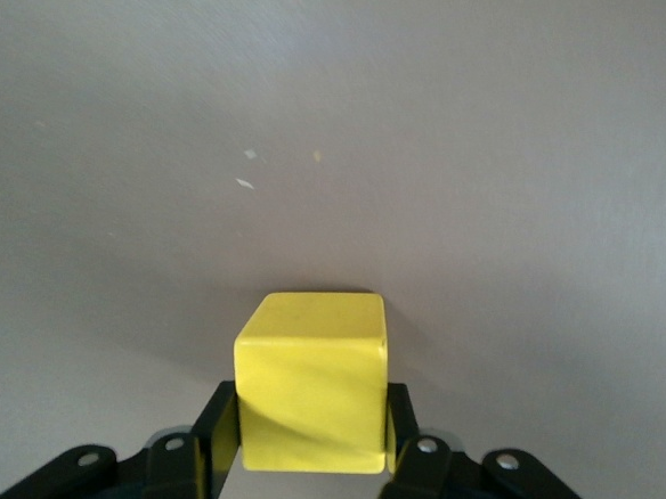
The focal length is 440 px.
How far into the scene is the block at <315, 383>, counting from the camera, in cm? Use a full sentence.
Seen from the camera, the block at <315, 383> lies at a depth of 14.2 centimeters.
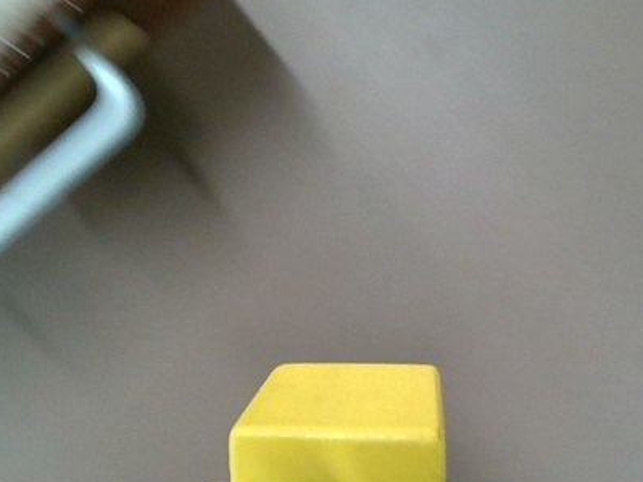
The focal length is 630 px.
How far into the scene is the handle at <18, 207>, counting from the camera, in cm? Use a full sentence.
Seen from the camera, the handle at <18, 207> lies at a depth of 31.5 centimeters.
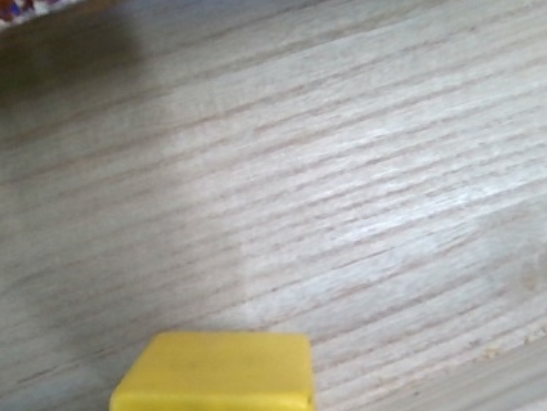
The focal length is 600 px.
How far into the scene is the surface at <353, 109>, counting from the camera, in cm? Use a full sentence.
Seen from the camera, the surface at <353, 109> lies at a depth of 20.6 centimeters.
